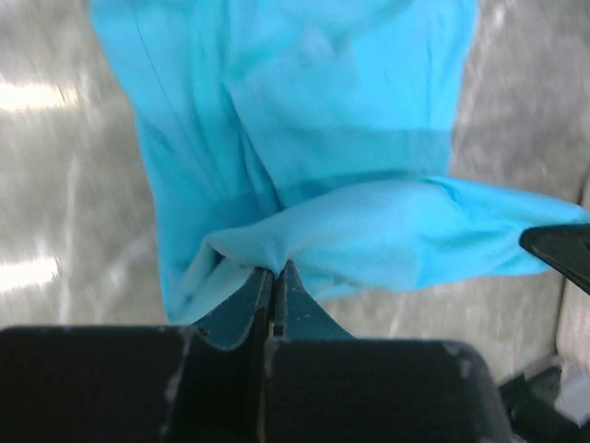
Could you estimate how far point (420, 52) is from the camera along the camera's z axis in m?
0.284

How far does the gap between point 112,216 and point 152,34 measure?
0.107 m

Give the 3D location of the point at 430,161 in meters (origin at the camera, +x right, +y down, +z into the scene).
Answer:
(0.119, -0.055, 0.313)

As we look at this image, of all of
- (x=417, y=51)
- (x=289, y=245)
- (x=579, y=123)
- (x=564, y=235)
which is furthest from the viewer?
(x=579, y=123)

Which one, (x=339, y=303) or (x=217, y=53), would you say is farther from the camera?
(x=339, y=303)

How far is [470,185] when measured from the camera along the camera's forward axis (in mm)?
221

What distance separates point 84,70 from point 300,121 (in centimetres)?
13.2

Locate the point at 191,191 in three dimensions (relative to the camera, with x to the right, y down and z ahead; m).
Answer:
(-0.065, -0.021, 0.229)

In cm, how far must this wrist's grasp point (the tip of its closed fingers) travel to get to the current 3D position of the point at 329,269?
4.2

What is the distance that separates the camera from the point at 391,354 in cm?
3.2

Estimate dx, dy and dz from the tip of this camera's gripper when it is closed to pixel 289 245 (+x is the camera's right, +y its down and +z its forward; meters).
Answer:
(0.004, -0.009, 0.007)

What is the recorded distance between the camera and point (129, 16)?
19.4 centimetres

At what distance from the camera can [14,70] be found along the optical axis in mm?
181

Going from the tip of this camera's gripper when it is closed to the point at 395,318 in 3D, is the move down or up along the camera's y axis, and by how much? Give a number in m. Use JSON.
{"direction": "down", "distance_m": 0.076}

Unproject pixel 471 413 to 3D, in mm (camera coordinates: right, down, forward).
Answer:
(15, 16, 29)

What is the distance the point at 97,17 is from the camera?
0.190 m

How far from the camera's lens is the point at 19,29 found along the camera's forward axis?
17.9 centimetres

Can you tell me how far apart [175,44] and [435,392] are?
22.5cm

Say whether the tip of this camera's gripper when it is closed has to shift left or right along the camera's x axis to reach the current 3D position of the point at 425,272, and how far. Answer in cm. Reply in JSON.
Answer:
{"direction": "right", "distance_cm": 8.8}

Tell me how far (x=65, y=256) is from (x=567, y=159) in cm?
52.1

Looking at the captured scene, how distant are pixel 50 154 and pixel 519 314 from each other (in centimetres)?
52.3

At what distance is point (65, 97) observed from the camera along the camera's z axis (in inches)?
7.61

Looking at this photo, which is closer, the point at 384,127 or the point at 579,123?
the point at 384,127

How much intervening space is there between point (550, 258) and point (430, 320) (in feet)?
0.564

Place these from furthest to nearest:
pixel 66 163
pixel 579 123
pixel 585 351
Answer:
pixel 585 351, pixel 579 123, pixel 66 163

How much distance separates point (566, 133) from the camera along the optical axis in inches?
16.36

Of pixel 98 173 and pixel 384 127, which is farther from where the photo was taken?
pixel 384 127
